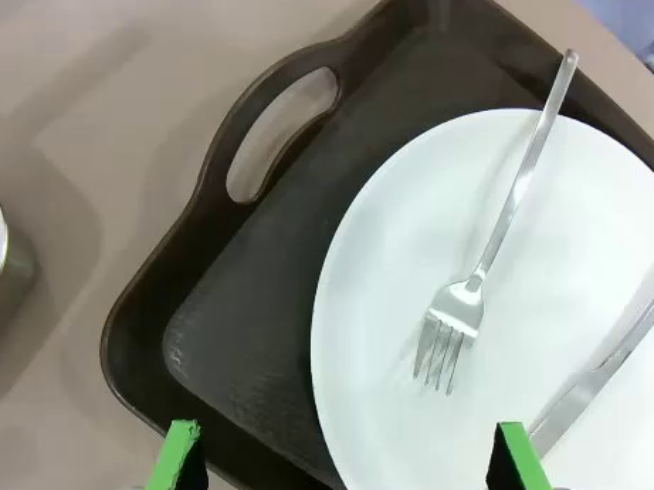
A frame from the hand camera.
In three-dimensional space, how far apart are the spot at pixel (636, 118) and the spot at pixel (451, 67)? 14.2 cm
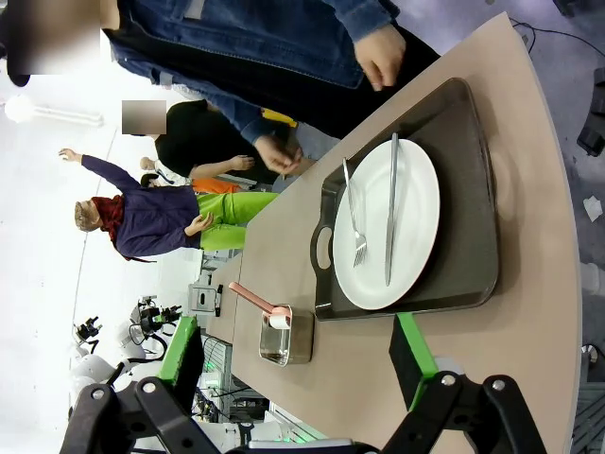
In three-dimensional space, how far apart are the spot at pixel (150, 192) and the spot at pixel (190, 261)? 290.3 cm
